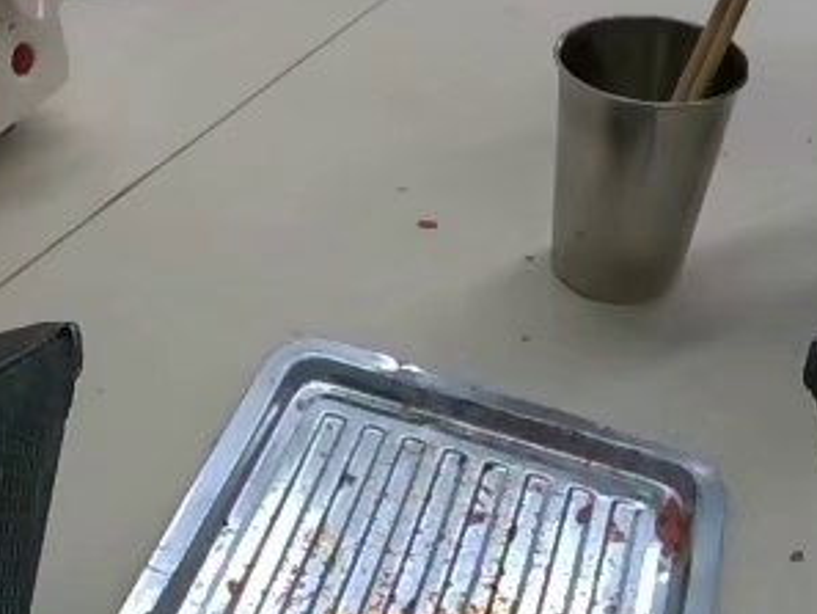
I need the width of the cup @ (636, 152).
[A] 0.100 meters [B] 0.025 meters [C] 0.050 meters
=> [C] 0.050 meters
Roughly how long would you say the cup @ (636, 152) is?
[A] 0.093 meters [B] 0.149 meters
=> [A] 0.093 meters
How far back from the lens is the cup @ (636, 152)?
[A] 1.505 meters [B] 0.335 meters [C] 0.158 meters [D] 0.710 meters
=> [B] 0.335 meters
please estimate depth for the wooden skewer @ (716, 37)
[A] 0.318 meters [B] 0.198 meters
=> [A] 0.318 meters
